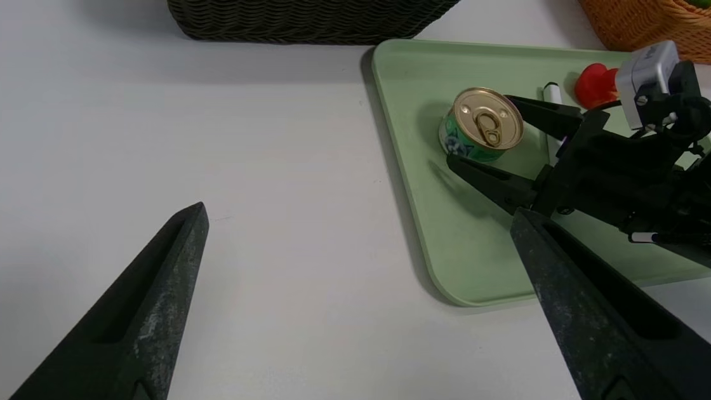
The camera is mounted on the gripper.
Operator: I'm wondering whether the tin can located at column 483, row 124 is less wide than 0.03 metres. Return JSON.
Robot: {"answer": false}
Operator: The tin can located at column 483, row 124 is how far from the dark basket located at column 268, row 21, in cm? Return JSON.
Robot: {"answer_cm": 20.2}
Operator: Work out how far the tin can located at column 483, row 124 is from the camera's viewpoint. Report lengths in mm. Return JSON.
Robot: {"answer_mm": 345}
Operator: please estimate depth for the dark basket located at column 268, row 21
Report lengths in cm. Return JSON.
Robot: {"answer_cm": 34.6}
